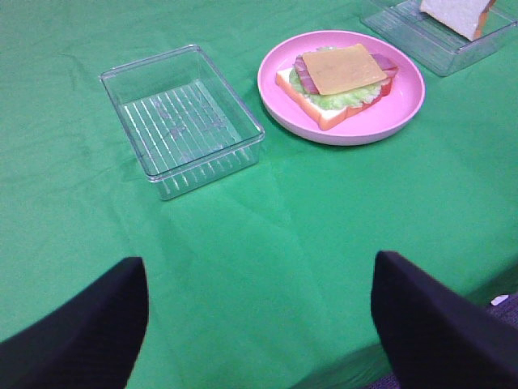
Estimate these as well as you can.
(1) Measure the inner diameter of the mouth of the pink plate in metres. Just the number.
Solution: 0.200
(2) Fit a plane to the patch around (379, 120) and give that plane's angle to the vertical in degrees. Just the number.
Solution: 86
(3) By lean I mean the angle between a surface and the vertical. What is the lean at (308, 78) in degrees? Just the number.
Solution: 82
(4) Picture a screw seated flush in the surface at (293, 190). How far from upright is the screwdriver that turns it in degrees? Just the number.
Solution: 0
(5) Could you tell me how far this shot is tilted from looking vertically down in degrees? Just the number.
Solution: 36
